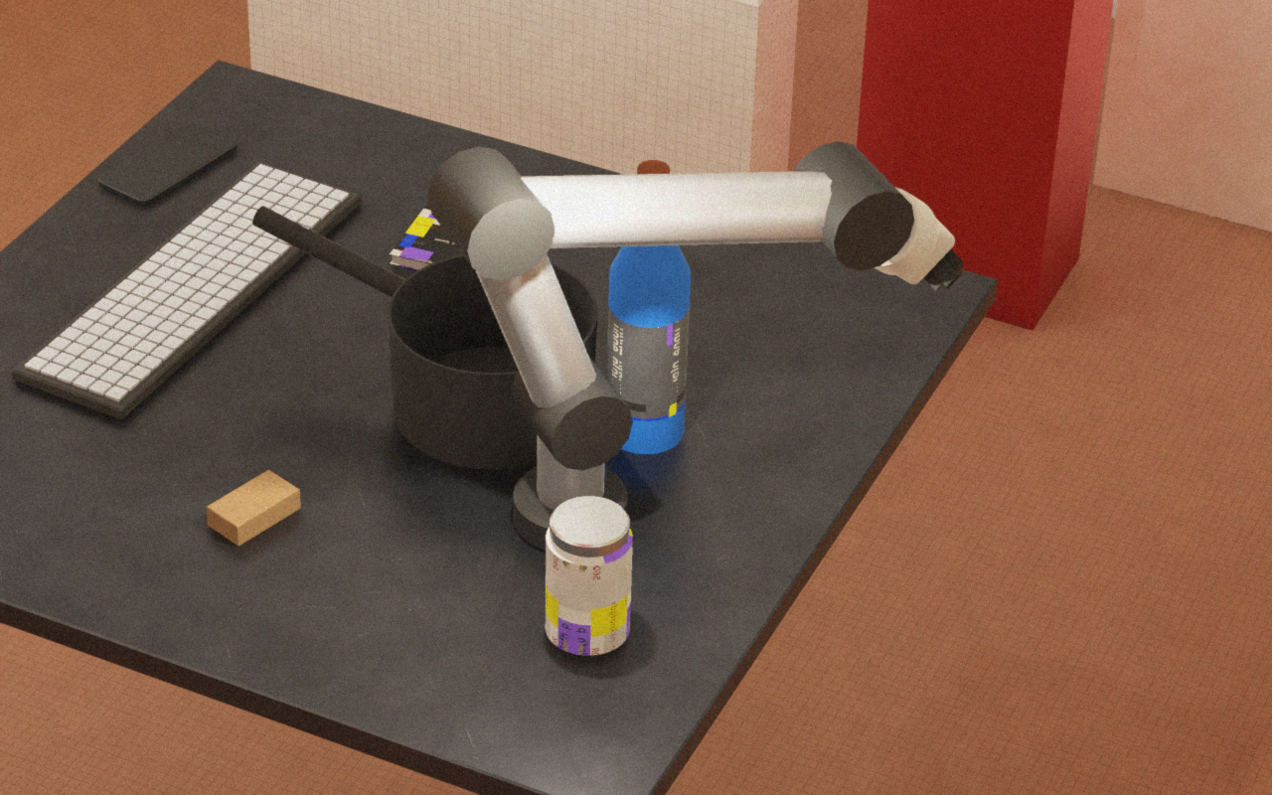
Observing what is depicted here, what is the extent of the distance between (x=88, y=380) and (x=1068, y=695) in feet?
4.682

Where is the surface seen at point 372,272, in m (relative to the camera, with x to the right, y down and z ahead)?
(-0.255, -0.120, 3.043)

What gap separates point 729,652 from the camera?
2.797 meters

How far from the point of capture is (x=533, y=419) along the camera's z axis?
2.838 m

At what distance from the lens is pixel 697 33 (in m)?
4.261

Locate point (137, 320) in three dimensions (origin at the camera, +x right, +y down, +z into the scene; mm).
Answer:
(-497, -77, 3143)

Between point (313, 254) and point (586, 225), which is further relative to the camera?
point (313, 254)

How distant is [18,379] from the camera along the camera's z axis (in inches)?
121.29

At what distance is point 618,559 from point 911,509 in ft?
5.019

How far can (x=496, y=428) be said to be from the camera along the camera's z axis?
2.964 metres

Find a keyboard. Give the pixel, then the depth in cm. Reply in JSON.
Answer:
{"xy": [182, 293], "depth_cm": 318.1}

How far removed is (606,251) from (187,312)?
0.444 meters

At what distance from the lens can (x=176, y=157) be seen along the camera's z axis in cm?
339.6

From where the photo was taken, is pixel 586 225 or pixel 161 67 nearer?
pixel 586 225

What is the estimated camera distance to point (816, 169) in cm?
276.6

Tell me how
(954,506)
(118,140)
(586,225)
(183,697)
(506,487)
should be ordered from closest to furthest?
(586,225)
(506,487)
(183,697)
(954,506)
(118,140)

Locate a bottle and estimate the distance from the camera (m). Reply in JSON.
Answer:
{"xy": [650, 338], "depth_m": 2.936}

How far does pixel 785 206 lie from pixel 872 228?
0.261 ft

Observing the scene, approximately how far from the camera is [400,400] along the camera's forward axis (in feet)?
9.871
